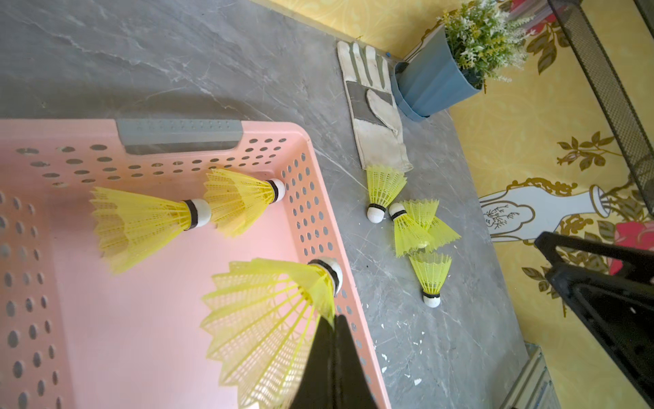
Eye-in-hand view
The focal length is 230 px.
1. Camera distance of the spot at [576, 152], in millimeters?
501 millimeters or so.
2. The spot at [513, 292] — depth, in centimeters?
Maybe 60.7 centimeters.
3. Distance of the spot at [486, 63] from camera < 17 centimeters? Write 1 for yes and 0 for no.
0
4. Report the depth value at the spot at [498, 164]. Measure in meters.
I'd estimate 0.617 meters.
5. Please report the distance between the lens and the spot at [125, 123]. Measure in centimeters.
Its depth is about 14.7 centimeters.
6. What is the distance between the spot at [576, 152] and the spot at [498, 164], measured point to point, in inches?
The distance is about 5.7 inches.
